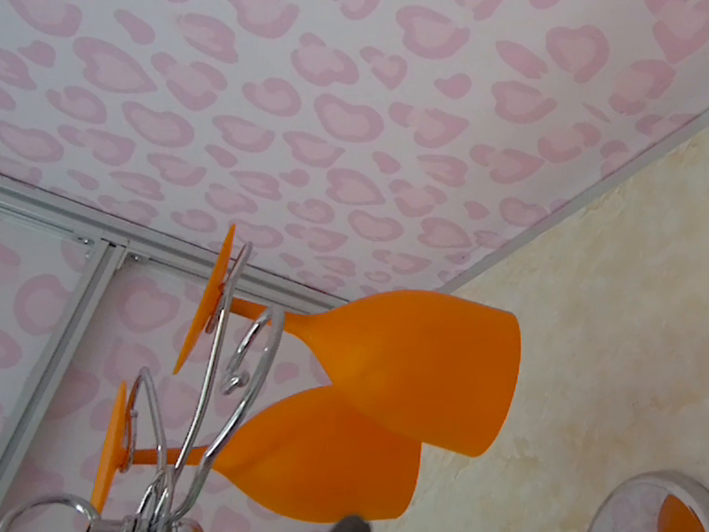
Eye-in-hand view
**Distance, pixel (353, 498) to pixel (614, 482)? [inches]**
8.3 inches

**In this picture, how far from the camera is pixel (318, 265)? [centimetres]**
98.8 centimetres

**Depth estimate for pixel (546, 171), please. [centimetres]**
67.2 centimetres

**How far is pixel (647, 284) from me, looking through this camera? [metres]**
0.510 metres

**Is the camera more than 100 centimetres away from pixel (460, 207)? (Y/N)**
N

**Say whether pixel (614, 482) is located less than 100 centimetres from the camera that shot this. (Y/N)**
Y

